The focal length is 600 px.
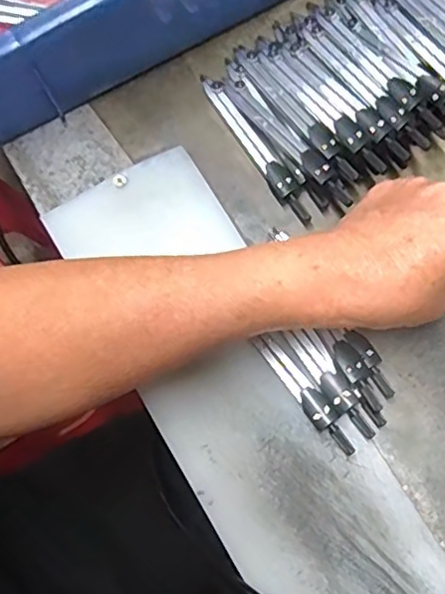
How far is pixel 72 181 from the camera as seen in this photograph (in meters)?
0.387

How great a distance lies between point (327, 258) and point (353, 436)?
0.100m

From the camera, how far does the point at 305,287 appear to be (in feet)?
0.863

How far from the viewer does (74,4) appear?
0.328 m

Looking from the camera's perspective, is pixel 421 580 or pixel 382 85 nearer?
pixel 421 580

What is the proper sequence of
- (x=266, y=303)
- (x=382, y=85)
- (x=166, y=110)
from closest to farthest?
1. (x=266, y=303)
2. (x=382, y=85)
3. (x=166, y=110)

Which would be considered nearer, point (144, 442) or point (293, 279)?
point (293, 279)

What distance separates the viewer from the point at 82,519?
40.8 centimetres

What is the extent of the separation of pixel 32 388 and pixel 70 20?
190mm

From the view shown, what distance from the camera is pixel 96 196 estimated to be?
14.58 inches

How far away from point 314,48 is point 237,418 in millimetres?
223

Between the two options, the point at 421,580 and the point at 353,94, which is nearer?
the point at 421,580

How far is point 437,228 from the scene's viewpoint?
0.879 feet

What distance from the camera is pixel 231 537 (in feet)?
0.977

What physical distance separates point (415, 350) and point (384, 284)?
7.7 cm

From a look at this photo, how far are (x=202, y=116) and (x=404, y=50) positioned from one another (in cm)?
12.7

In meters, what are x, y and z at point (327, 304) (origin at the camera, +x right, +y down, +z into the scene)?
(0.047, 0.004, 0.265)

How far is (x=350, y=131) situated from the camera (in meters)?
0.340

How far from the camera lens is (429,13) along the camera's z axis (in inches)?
14.38

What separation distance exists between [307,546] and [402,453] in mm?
71

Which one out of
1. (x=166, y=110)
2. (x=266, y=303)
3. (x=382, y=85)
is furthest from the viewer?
(x=166, y=110)

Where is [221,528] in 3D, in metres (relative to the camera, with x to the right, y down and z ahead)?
(0.000, 0.120, 0.300)

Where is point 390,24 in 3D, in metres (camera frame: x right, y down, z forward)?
(0.103, -0.162, 0.372)
